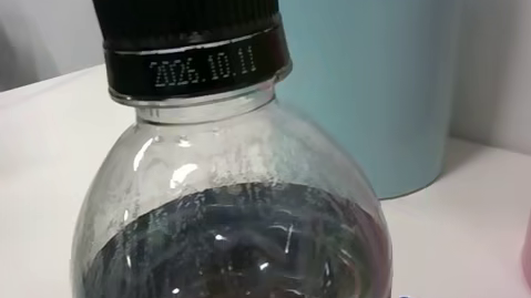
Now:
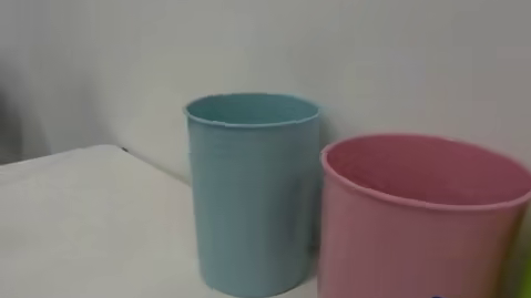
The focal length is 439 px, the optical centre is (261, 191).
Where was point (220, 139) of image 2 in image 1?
out of view
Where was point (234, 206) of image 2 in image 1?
[335, 37]
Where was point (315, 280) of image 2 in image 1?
[462, 172]
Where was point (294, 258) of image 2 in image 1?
[434, 133]
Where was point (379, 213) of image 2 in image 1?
out of view
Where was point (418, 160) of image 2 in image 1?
out of view
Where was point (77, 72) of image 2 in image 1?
out of view
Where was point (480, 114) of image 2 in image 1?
out of view
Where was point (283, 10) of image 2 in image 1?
out of view
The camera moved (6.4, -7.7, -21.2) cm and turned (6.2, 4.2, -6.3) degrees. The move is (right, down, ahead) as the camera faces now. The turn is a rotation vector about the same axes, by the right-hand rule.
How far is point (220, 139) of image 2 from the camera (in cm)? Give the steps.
In image 1: out of view, so can't triangulate
Estimated depth ≈ 45.7 cm
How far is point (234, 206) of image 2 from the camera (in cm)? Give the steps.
In image 1: (335, 37)
Lens distortion: small
Corrected for the turn = (335, 37) rotated by (-6.2, -4.2, 6.3) degrees = (314, 97)
Disparity in y = 97 − 206 = -109 px
Pixels from centre = 97 − 191 = -94 px
Depth = (focal length × move down − pixels from centre × move ahead) / disparity = (439 × (-7.7) − (-94) × (-21.2)) / (-109) = (-3380.3 − 1992.8) / (-109) = -5373.1 / (-109) = 49.3 cm
